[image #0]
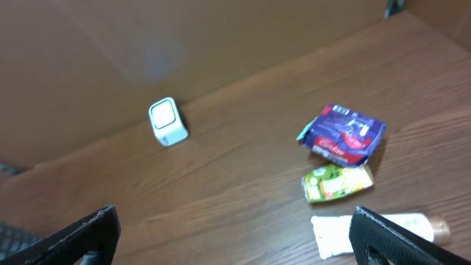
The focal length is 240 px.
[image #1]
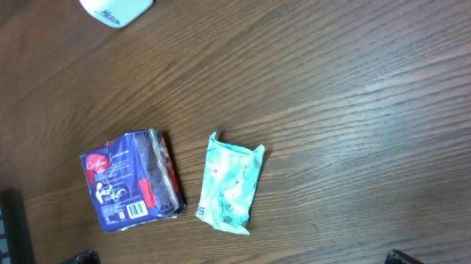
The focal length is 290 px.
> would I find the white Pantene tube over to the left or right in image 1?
left
